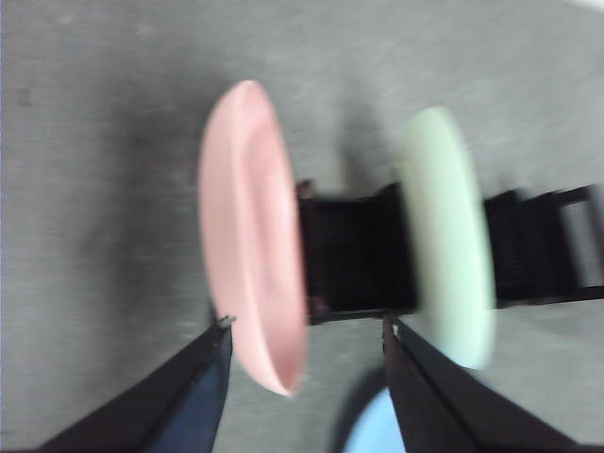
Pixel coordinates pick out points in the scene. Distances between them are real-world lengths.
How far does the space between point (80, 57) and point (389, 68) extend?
0.313m

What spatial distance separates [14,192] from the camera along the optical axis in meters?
0.326

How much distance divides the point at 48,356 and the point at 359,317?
0.807 ft

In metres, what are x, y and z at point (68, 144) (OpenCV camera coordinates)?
(-0.194, -0.066, 0.348)

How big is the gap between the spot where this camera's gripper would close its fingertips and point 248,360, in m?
0.135

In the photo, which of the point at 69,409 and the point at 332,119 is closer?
the point at 69,409

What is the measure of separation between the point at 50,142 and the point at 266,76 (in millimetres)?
202

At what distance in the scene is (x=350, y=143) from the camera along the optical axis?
17.53 inches

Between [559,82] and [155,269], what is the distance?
0.580 metres

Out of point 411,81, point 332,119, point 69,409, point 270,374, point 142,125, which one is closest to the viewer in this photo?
point 270,374

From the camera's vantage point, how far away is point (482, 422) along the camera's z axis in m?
0.072

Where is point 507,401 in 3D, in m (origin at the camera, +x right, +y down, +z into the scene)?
(0.036, 0.032, 0.079)

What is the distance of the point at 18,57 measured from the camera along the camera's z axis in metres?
0.350

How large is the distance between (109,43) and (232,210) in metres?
0.265

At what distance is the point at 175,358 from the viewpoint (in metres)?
0.097

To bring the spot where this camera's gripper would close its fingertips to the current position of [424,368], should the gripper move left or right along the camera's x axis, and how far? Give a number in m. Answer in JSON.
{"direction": "right", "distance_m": 0.023}

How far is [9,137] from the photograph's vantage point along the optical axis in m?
0.334

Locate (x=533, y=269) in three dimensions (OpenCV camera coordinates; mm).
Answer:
(214, 40, 411)

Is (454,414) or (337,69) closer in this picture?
(454,414)

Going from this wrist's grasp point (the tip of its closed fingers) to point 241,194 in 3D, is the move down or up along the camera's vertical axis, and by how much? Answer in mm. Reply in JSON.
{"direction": "up", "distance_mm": 46}

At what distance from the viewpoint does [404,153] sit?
0.309 metres

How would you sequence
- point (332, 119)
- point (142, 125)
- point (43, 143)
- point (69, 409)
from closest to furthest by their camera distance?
point (69, 409), point (43, 143), point (142, 125), point (332, 119)

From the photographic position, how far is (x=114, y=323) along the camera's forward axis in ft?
1.078

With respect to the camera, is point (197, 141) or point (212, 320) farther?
point (197, 141)

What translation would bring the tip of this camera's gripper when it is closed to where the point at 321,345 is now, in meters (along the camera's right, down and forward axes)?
(0.010, 0.077, 0.259)

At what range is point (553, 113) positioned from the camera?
57.3cm

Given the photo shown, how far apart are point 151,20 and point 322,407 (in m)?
0.383
